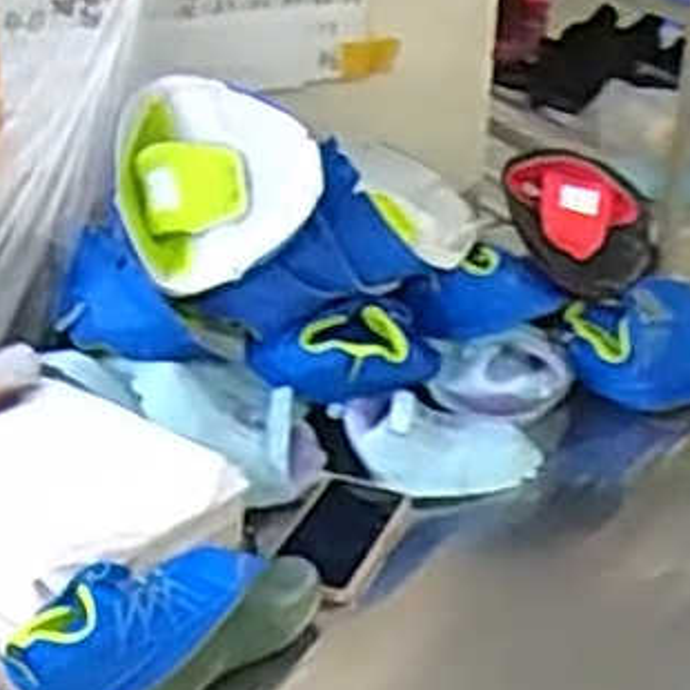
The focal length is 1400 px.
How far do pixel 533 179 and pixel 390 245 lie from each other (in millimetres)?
176

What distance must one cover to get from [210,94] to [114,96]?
0.293 feet

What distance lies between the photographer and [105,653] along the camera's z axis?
2.896 feet

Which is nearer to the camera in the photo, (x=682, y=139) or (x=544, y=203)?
(x=544, y=203)

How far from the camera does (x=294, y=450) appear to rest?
1225 mm

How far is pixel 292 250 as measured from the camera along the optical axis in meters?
1.197

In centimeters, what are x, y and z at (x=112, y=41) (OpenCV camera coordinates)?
(-19.1, -24.9, 118.5)

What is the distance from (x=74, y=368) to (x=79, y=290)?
0.256 feet

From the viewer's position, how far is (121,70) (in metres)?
1.186

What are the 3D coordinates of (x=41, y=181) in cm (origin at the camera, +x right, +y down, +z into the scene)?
(-24.7, -13.2, 116.4)

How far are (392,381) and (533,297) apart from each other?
179 millimetres

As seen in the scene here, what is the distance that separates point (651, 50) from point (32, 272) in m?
1.149

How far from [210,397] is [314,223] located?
0.562 ft

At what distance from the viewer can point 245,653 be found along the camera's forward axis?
3.309 ft

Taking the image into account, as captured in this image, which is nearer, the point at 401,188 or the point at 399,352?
the point at 399,352

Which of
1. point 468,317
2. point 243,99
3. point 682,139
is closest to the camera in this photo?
point 243,99

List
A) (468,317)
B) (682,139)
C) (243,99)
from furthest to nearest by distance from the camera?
(682,139), (468,317), (243,99)

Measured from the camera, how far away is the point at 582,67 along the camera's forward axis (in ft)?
6.556

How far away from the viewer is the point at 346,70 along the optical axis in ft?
4.336

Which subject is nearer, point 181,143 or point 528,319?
point 181,143

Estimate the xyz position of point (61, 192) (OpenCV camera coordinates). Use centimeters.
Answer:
(-23.4, -12.5, 117.8)

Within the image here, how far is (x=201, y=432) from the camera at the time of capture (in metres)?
1.141

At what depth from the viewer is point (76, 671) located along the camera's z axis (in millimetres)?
880
